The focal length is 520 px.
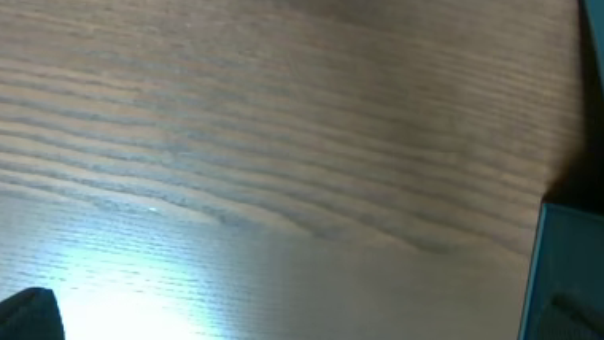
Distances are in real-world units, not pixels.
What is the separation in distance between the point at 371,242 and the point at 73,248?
18.9 cm

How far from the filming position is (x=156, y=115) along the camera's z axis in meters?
0.316

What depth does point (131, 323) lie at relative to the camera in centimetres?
32.9

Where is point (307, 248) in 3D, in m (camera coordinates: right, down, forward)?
(0.003, 0.051, 0.344)

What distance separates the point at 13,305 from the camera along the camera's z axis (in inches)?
3.33

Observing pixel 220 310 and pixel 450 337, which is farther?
pixel 450 337

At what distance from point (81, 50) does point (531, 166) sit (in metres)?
0.309

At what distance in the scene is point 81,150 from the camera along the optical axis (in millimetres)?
310

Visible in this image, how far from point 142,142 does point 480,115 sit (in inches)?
8.89

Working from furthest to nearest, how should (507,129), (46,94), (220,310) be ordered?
(507,129) > (220,310) > (46,94)

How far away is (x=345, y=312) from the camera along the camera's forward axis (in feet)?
1.163

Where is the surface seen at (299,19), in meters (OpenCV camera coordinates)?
(-0.002, -0.096, 0.325)

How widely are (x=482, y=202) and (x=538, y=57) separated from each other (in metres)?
0.109

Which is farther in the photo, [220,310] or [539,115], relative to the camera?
[539,115]

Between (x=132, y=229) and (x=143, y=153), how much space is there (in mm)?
48

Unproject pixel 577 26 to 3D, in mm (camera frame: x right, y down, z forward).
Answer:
(196, -102, 361)

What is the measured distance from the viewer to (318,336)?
35.3 centimetres

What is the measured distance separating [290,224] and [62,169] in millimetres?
145

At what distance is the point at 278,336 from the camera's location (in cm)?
34.8

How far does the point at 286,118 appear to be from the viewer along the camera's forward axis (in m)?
0.331

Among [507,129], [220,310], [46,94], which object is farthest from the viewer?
[507,129]

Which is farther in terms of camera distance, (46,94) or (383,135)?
(383,135)

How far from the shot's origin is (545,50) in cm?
35.9
